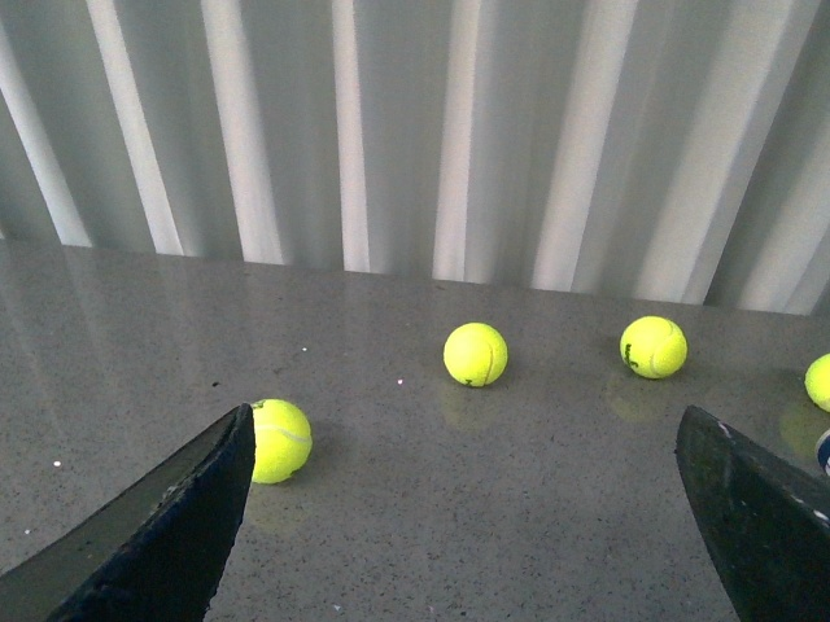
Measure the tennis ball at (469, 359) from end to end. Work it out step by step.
Actual span ≈ 6.5 cm
Endpoints: (453, 376), (497, 332)
Span in the image = √((497 - 453)² + (376 - 332)²) = 62 px
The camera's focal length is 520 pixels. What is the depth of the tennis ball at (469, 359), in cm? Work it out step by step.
Distance from the camera = focal length × actual span / span in the image = 520 × 6.5 / 62 = 54.5 cm
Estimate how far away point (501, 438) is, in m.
0.490
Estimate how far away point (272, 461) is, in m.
0.408
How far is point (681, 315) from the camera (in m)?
0.721
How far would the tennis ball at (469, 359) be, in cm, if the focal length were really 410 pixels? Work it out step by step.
Distance from the camera = focal length × actual span / span in the image = 410 × 6.5 / 62 = 43.0 cm
